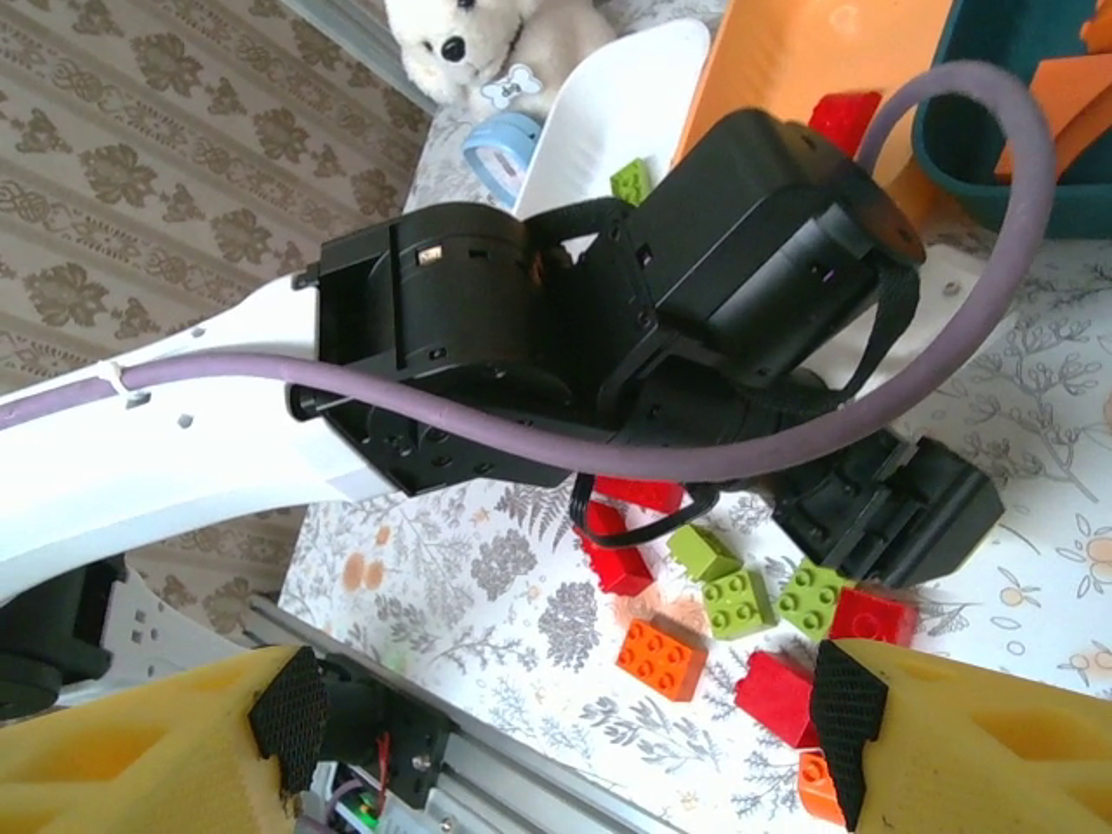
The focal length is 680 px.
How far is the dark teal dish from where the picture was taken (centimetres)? I'd estimate 37.0 cm.
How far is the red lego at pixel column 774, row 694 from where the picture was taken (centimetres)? I'd estimate 33.9 cm.
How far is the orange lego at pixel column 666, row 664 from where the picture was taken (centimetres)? I'd estimate 39.8 cm.
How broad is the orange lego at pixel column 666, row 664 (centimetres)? I'd put it at 3.1 cm.
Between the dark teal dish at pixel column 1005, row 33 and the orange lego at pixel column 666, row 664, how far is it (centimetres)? ~40.2 cm
